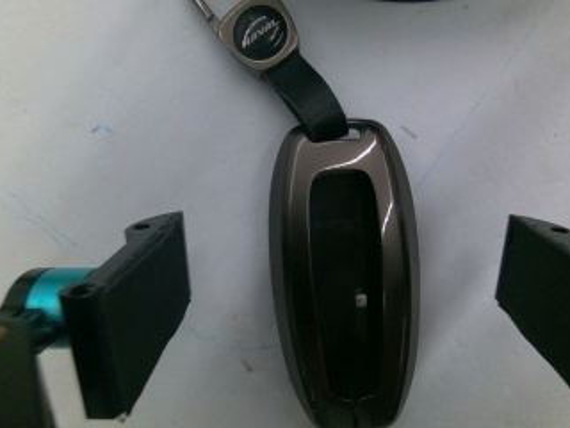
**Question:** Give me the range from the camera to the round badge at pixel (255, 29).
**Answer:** The camera is 11.0 cm from the round badge at pixel (255, 29).

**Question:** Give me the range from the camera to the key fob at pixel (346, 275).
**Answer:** The camera is 10.4 cm from the key fob at pixel (346, 275).

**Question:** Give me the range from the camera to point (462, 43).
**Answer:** The camera is 11.4 cm from point (462, 43).

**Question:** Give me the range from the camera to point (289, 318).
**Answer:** The camera is 10.5 cm from point (289, 318).

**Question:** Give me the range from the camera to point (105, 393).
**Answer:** The camera is 6.8 cm from point (105, 393).

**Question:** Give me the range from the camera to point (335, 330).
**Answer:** The camera is 10.5 cm from point (335, 330).

